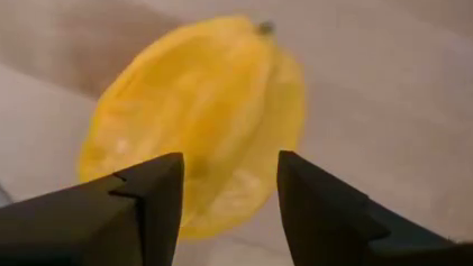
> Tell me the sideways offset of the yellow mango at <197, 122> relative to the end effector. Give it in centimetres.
left: 1.0 centimetres
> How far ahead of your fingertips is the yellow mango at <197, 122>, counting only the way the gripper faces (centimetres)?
2.0 centimetres
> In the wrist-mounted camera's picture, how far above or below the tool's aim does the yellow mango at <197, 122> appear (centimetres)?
up: 0.6 centimetres
